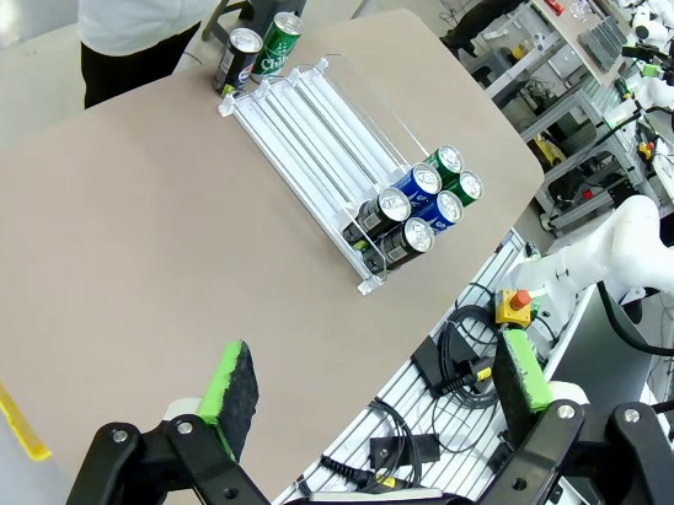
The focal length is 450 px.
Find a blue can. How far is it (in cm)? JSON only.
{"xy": [444, 211], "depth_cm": 63.3}
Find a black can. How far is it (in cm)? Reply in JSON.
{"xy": [411, 240], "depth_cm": 60.2}
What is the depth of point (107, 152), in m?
0.571
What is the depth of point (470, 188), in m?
0.683
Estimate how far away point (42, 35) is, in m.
1.498
